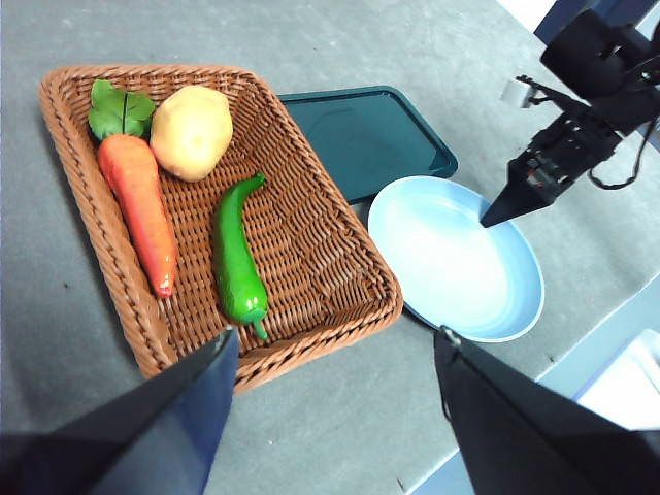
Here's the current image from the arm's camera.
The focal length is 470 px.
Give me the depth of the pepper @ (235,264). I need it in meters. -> Depth: 0.342 m.
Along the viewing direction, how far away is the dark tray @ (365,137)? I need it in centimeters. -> I'd say 55.9 cm.
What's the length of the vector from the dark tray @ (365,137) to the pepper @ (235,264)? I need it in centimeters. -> About 28.2 cm apart.
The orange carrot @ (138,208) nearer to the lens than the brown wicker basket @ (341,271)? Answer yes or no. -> Yes
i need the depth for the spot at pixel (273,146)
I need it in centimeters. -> Somewhere near 43.1 cm.
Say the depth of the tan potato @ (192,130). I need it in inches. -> That's 14.4 in.
